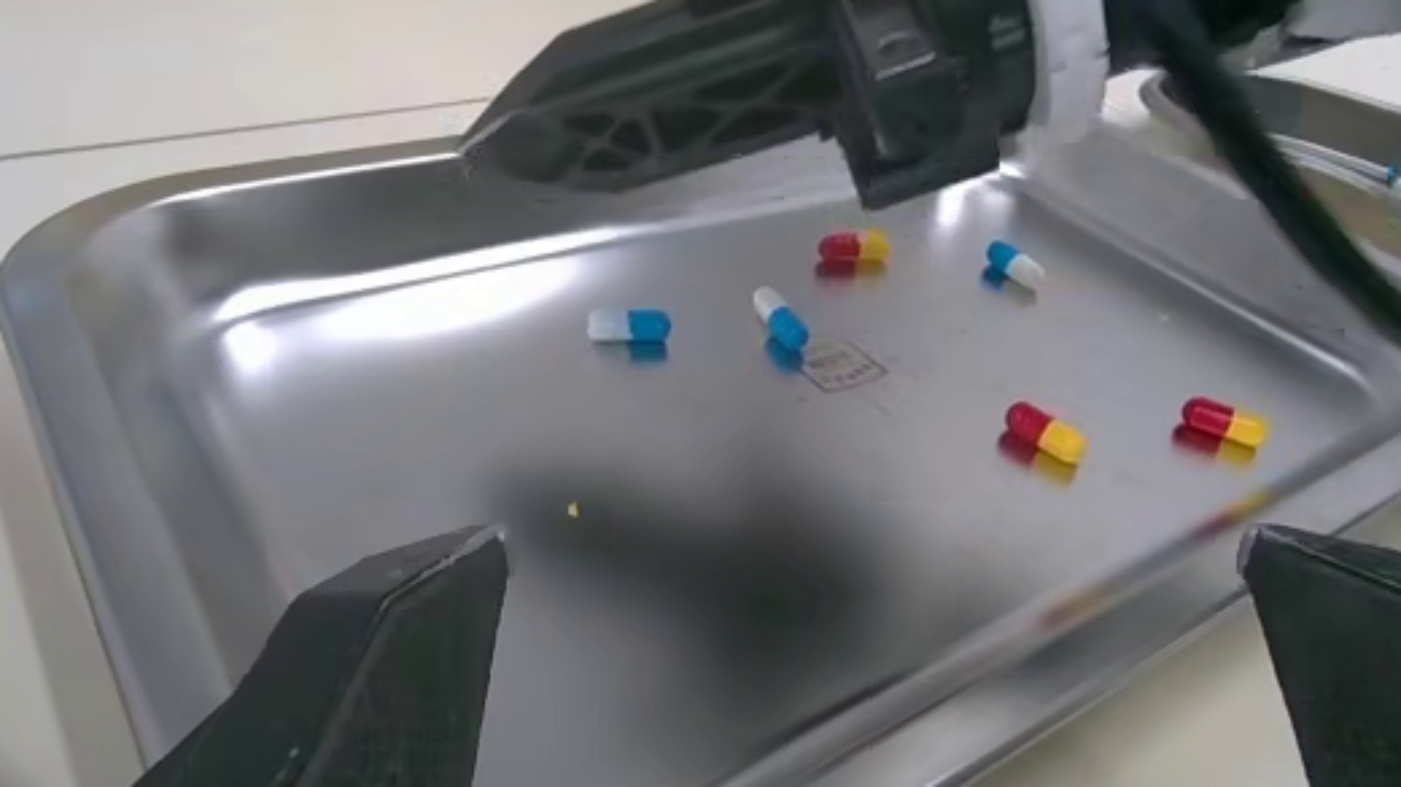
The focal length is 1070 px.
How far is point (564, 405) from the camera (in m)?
0.220
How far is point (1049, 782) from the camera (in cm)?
15.5
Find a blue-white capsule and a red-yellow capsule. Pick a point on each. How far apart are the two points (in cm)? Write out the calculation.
Blue-white capsule: at (607, 324), depth ≈ 24.7 cm
Red-yellow capsule: at (1205, 416), depth ≈ 24.4 cm
Gap across the image ≈ 14.0 cm
Depth gap = 24.7 - 24.4 = 0.3 cm
Distance = sqrt(gap across the image^2 + depth gap^2) = sqrt(14.0^2 + 0.3^2) = 14.0 cm
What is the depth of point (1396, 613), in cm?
7.6
